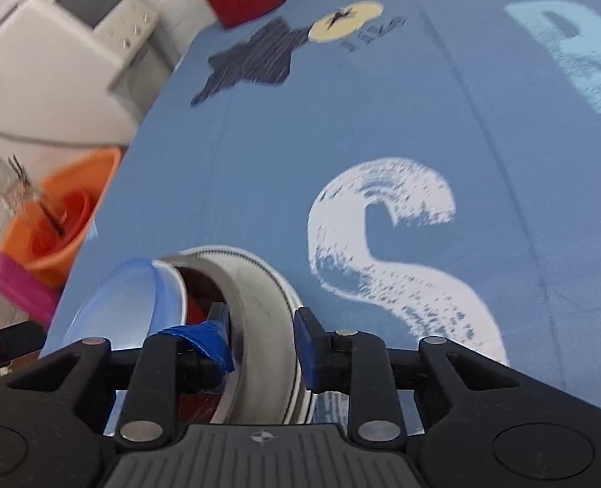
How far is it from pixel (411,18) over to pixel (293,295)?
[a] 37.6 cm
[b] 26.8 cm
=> a
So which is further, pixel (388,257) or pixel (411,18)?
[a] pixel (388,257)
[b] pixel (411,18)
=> b
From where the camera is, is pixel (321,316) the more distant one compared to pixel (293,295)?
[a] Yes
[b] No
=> a
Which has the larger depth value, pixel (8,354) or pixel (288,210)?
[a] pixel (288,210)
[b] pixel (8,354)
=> a
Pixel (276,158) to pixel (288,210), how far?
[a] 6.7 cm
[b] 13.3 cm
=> a
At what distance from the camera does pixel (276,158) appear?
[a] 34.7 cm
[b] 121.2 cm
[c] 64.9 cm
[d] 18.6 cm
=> a
